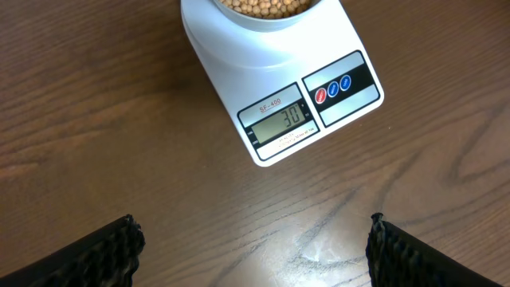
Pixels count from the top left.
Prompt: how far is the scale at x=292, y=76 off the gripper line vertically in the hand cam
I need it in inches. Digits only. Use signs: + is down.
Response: -0.8

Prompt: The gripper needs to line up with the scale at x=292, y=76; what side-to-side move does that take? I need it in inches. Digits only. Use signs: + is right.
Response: +1.4

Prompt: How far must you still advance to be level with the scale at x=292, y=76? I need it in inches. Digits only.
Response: 7.4

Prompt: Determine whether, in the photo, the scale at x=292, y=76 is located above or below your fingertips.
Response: above

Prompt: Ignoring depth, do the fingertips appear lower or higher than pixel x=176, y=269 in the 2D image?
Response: higher

